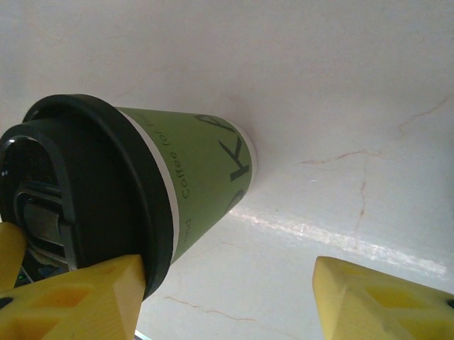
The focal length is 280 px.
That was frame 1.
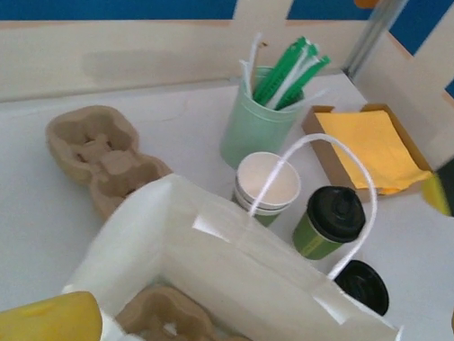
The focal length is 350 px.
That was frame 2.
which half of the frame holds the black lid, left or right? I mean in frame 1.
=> Left
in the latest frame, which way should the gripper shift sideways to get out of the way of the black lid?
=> Left
